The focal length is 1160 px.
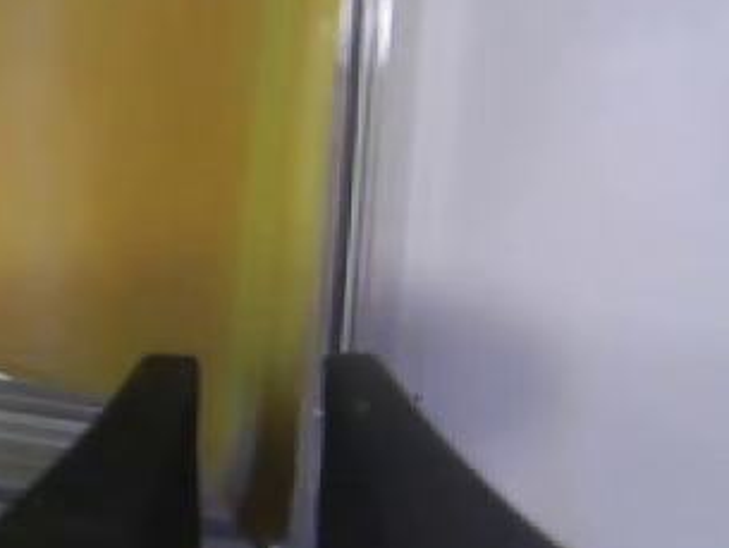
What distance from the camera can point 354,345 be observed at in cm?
19.4

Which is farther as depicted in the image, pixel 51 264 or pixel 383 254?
pixel 383 254

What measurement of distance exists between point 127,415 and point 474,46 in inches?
4.23

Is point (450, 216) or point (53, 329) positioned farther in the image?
point (450, 216)

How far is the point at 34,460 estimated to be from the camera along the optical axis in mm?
204

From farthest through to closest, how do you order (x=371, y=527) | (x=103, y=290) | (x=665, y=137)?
(x=665, y=137) > (x=103, y=290) > (x=371, y=527)

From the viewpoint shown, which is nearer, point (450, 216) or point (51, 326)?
point (51, 326)

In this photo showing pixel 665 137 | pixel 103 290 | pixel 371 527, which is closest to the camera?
pixel 371 527

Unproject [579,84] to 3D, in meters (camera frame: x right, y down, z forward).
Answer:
(0.033, -0.030, 0.185)

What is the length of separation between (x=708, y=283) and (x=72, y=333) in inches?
3.74

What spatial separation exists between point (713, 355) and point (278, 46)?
0.297 feet

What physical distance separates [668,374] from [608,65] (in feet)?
0.16

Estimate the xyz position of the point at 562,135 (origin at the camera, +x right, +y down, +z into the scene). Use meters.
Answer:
(0.031, -0.022, 0.186)

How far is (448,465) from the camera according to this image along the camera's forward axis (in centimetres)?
9.5

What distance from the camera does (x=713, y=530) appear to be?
0.605ft

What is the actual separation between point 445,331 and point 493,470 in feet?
0.08

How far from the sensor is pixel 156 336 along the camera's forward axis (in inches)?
5.87

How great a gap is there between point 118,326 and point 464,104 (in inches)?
2.72

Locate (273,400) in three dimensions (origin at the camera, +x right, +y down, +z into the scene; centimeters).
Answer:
(-1.0, 1.4, 12.8)

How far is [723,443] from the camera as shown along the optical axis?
0.18m

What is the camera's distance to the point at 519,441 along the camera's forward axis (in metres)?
0.19

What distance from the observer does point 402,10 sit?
191 millimetres

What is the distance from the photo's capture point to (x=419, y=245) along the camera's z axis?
0.19 m
